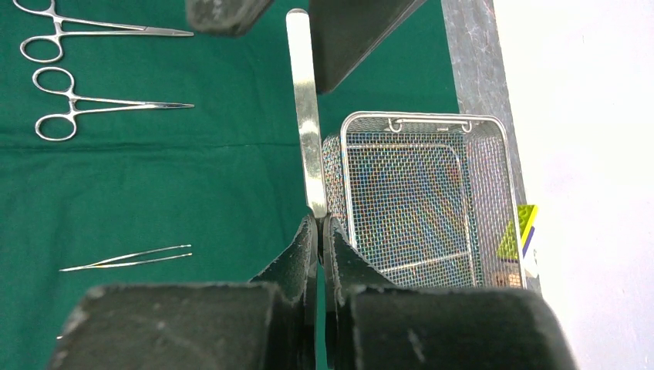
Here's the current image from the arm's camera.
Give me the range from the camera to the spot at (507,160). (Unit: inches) About 17.2 inches
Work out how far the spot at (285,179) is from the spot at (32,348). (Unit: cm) About 25.5 centimeters
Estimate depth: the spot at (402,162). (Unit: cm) About 44.1 centimeters
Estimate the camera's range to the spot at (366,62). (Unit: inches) About 17.1 inches
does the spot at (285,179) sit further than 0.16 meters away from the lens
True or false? True
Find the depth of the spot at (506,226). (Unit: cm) About 45.6 centimeters
